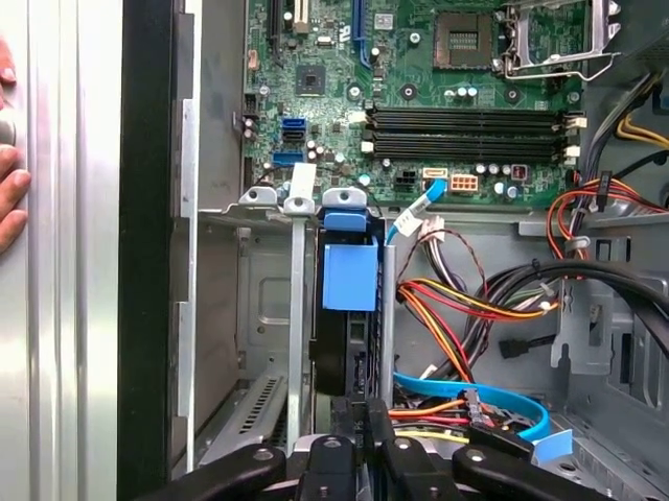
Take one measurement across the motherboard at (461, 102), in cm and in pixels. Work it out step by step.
Real span: about 24.2 cm
Endpoints: (245, 101), (578, 104)
Span in the image = sqrt((578 - 245)^2 + (104 - 101)^2) = 333 px
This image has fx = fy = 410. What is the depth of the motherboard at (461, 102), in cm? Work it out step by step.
Depth = focal length * real span / span in the image = 410 * 24.2 / 333 = 29.8 cm
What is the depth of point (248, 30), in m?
0.304
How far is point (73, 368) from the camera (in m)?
0.334
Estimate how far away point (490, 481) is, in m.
0.098
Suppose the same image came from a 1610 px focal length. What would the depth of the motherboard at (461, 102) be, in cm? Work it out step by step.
Depth = focal length * real span / span in the image = 1610 * 24.2 / 333 = 117.0 cm
